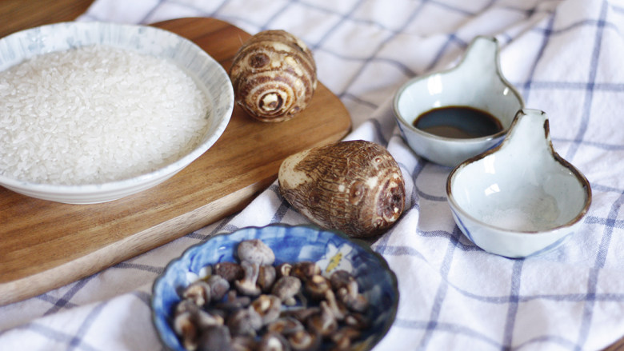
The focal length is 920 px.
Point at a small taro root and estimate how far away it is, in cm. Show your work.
Location: (346, 186)
Edge pixels: (278, 175), (403, 197)
Size in pixels = √((403 − 278)² + (197 − 175)²) = 127 px
Real size ≈ 6.8 cm
Distance = focal length × real size / size in pixels = 920 × 6.8 / 127 = 49.3 cm
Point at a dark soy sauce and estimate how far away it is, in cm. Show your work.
Location: (458, 122)
Edge pixels: (414, 121), (502, 125)
Size in pixels = √((502 − 414)² + (125 − 121)²) = 88 px
Real size ≈ 5.5 cm
Distance = focal length × real size / size in pixels = 920 × 5.5 / 88 = 57.5 cm
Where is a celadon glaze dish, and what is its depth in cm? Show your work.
Location: (518, 192)
Edge pixels: (466, 235), (562, 158)
Size in pixels = √((562 − 466)² + (235 − 158)²) = 123 px
Real size ≈ 6.9 cm
Distance = focal length × real size / size in pixels = 920 × 6.9 / 123 = 51.6 cm
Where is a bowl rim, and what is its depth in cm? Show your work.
Location: (513, 232)
Edge pixels: (447, 184), (591, 193)
Size in pixels = √((591 − 447)² + (193 − 184)²) = 144 px
Real size ≈ 7.8 cm
Distance = focal length × real size / size in pixels = 920 × 7.8 / 144 = 49.8 cm
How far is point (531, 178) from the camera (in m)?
0.531
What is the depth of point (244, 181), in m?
0.535
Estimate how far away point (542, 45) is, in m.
0.634
